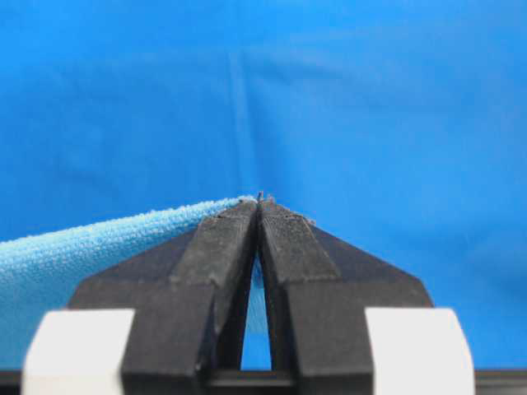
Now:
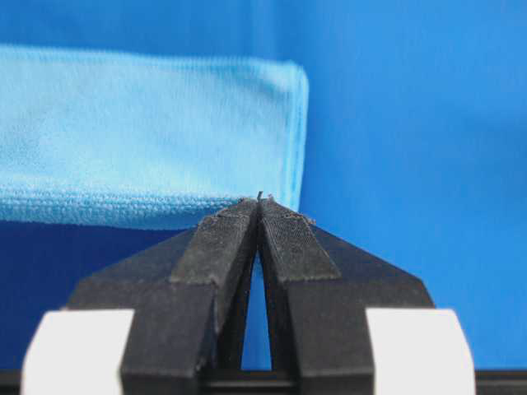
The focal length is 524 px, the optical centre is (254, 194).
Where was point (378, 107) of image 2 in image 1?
hidden
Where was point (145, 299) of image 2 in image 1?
on the gripper
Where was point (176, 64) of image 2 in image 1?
hidden
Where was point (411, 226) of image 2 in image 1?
hidden
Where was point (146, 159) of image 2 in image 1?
hidden
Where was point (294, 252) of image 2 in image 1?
on the gripper
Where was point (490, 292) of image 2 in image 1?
hidden
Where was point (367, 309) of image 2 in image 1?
on the gripper
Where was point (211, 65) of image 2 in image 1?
hidden
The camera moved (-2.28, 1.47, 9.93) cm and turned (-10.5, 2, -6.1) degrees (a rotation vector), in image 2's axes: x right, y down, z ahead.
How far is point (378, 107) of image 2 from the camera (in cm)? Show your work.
Same point in image 1: hidden, so can't triangulate
Depth ≈ 21.6 cm
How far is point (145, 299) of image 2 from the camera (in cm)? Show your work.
Same point in image 1: it moves with the camera, so can't triangulate
Depth ≈ 8.7 cm
